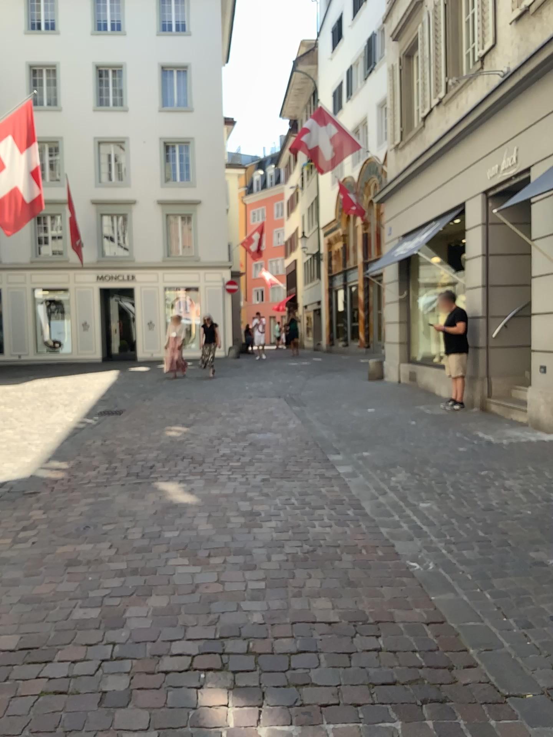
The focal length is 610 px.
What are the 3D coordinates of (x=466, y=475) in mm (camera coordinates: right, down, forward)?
(1497, 862, 4859)

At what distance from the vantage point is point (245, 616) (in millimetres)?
2668

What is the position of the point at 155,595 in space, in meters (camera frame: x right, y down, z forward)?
(-0.57, 1.07, 2.86)

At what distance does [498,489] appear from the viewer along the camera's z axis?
447 cm

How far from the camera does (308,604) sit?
2.78 meters

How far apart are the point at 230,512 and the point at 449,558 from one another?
1.46m

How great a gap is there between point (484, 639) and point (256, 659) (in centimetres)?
94

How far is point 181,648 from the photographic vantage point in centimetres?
241

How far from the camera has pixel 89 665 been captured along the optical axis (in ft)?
7.53

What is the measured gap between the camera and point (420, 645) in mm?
2455

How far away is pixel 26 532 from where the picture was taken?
3.81 metres

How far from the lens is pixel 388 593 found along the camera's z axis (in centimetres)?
292

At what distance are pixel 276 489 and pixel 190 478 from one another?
759 mm

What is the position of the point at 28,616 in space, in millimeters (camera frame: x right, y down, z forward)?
(-1094, 1098, 2695)

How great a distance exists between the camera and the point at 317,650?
2398 mm
